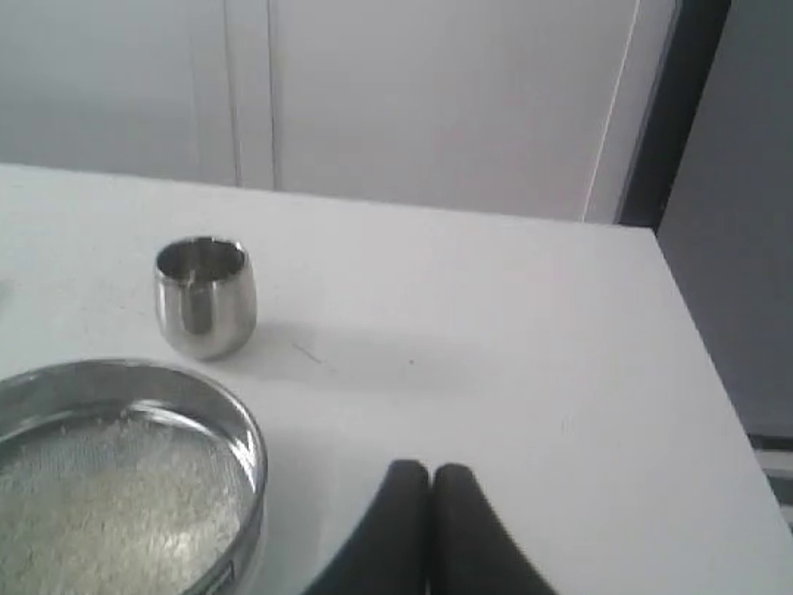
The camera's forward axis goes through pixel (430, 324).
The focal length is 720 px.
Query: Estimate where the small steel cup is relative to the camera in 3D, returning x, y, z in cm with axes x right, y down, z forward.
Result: (-17.0, -2.9, 54.7)
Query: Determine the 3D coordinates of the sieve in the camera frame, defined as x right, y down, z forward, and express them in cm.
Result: (-21.3, 10.0, 49.1)
